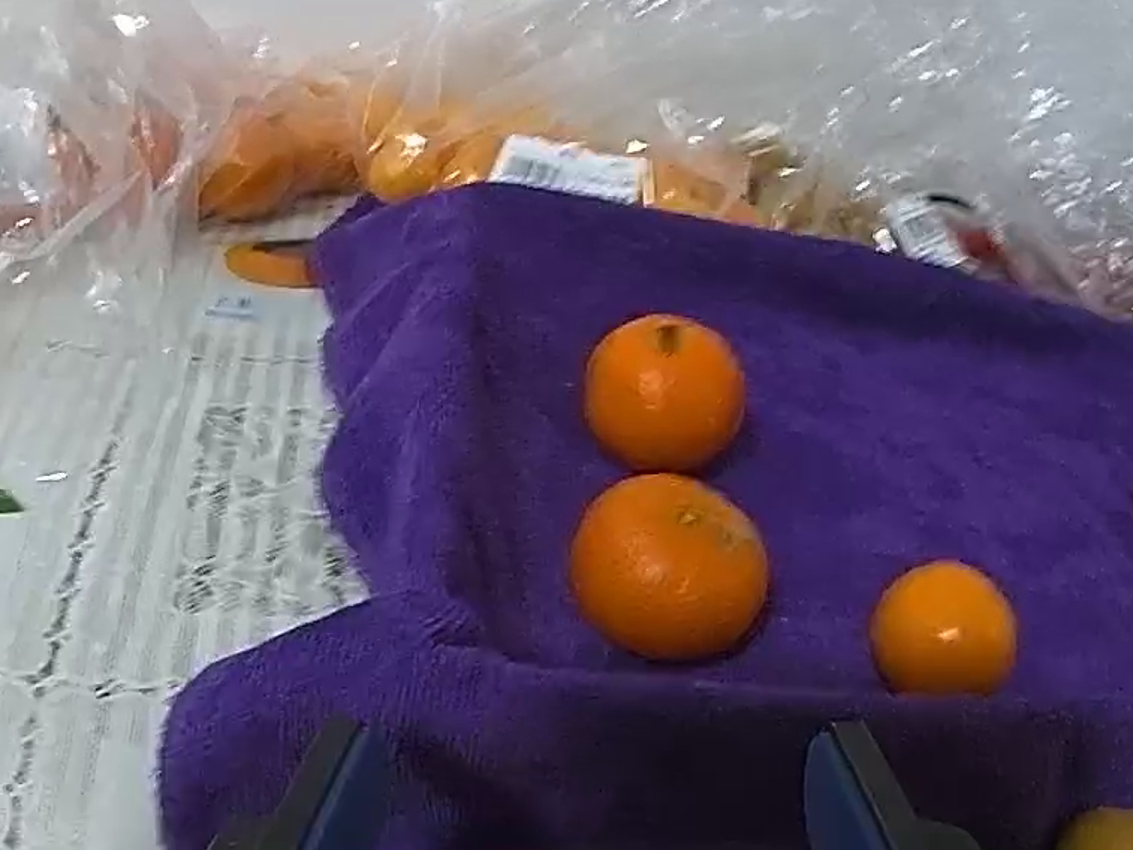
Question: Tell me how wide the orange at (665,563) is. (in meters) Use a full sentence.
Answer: The width across the orange at (665,563) works out to 0.041 meters.

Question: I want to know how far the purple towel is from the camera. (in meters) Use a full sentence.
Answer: The camera depth at the purple towel is 0.304 meters.

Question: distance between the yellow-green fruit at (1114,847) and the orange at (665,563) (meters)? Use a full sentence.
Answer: The estimated distance from the orange at (665,563) to the yellow-green fruit at (1114,847) is 0.111 meters.

